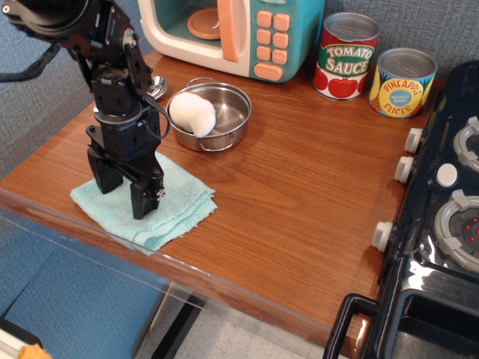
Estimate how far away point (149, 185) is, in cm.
41.1
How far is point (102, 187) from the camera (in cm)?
46.1
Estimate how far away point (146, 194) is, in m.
0.41
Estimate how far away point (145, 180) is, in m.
0.41
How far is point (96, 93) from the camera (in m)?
0.37
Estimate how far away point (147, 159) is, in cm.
41.1
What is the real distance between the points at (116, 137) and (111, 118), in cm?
2.0
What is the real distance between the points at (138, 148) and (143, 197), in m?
0.04
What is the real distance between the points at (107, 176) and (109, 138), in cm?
6.7
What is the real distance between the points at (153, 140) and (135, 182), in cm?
4.4
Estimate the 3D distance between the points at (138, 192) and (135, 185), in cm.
0.7
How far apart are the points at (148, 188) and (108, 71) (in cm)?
10.8
